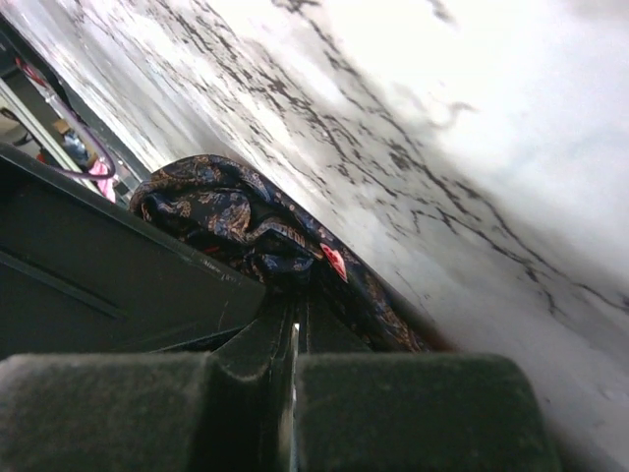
- i need the depth for the surface at <286, 310>
- around 11.1 centimeters
- distance camera the surface at <244, 252>
- around 11.5 centimeters
- The surface at <557, 388> and the surface at <96, 100>: how much farther off is the second one?
- around 19.7 centimeters
- Between the surface at <244, 252> and the surface at <53, 324>, how far is it?
- around 5.2 centimeters
